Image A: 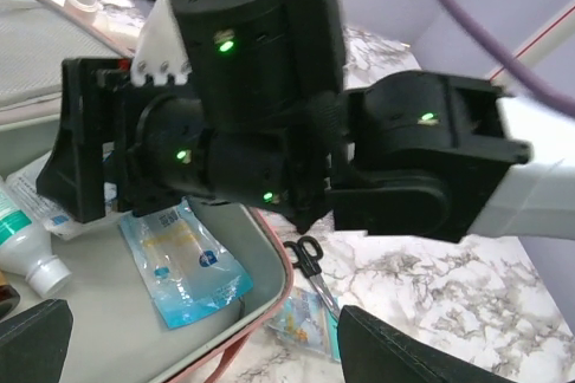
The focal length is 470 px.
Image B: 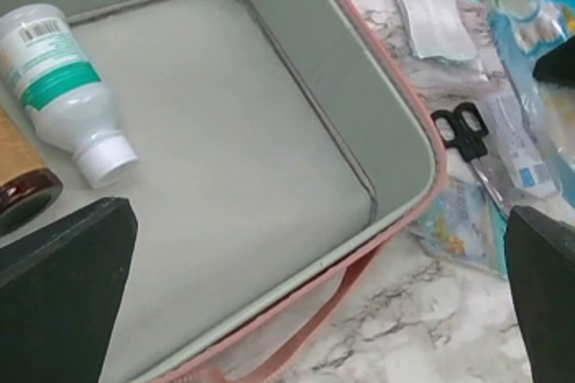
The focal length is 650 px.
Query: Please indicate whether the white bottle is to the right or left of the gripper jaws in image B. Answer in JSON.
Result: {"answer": "left"}
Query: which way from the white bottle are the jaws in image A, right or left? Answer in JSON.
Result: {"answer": "right"}
